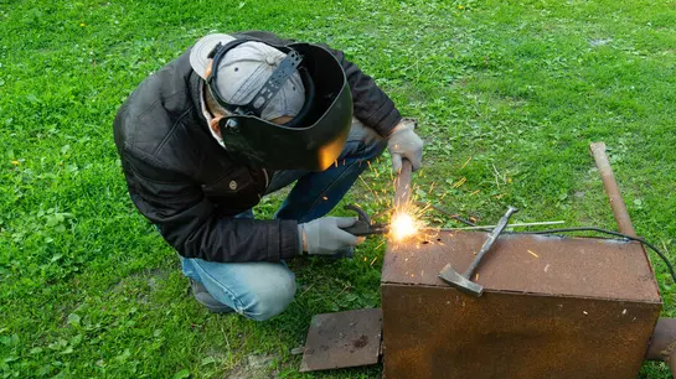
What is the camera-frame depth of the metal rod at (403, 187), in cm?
315.5
